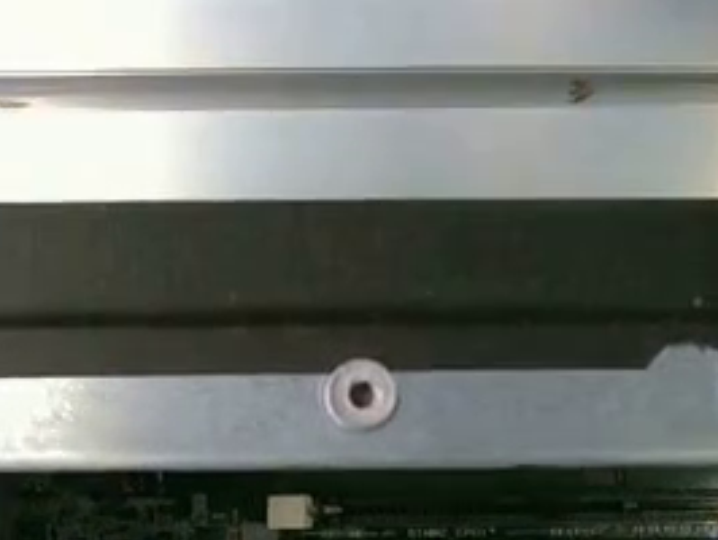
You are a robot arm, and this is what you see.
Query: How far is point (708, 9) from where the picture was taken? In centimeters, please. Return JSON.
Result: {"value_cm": 27.2}
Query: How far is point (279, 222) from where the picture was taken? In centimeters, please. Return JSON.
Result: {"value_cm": 7.5}
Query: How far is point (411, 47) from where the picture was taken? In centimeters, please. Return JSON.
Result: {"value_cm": 26.7}
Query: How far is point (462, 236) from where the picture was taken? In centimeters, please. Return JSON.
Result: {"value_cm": 7.5}
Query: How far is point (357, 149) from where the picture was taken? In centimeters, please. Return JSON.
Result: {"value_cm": 26.3}
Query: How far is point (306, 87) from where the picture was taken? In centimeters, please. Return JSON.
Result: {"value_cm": 26.4}
